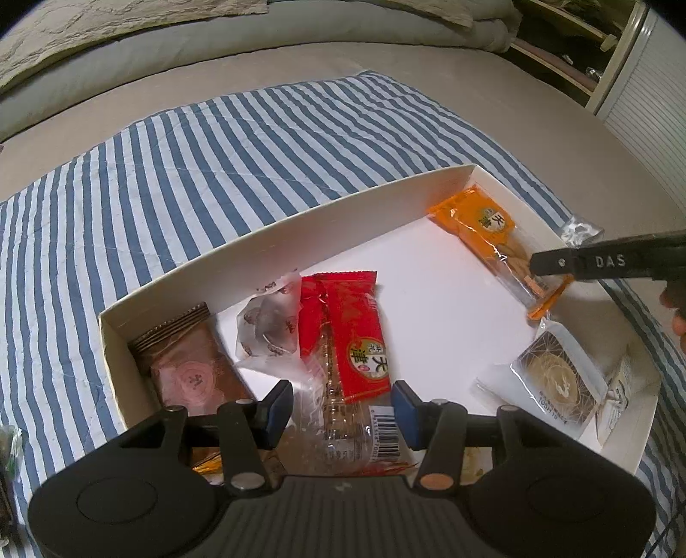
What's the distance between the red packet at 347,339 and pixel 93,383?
16.7 centimeters
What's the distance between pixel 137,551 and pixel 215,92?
53.2 centimeters
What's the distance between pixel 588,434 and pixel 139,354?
32.2 centimeters
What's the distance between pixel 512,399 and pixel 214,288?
18.5 centimeters
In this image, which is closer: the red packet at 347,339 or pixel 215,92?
the red packet at 347,339
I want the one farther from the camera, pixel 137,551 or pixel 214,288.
pixel 214,288
